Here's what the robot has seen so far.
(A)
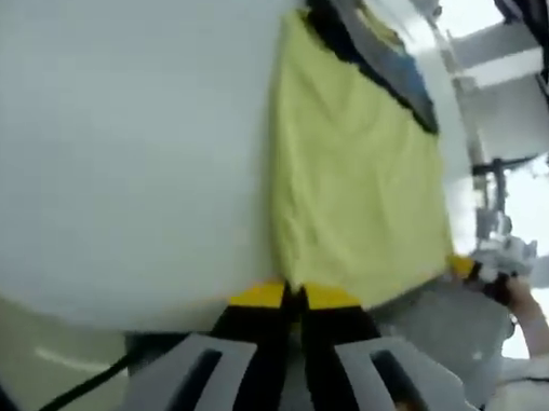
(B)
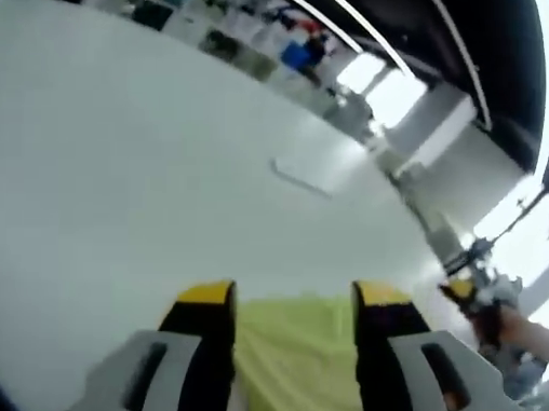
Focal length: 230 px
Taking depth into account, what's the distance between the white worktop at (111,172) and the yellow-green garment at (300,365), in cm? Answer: Roughly 29.3 centimetres
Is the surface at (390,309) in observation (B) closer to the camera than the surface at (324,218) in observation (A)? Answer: Yep
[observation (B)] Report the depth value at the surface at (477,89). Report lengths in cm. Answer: Roughly 223.2 centimetres
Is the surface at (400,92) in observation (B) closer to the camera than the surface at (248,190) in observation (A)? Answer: Nope
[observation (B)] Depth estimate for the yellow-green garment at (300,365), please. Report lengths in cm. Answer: Roughly 19.8 centimetres
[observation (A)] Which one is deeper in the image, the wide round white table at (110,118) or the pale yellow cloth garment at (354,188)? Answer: The pale yellow cloth garment
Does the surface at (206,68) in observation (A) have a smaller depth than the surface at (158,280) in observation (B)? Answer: Yep
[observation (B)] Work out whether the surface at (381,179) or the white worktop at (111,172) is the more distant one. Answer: The surface at (381,179)
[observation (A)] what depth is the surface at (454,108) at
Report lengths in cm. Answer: Roughly 56.0 centimetres
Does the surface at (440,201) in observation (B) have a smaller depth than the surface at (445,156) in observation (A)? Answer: Nope
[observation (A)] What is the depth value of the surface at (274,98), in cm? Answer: Roughly 14.0 centimetres
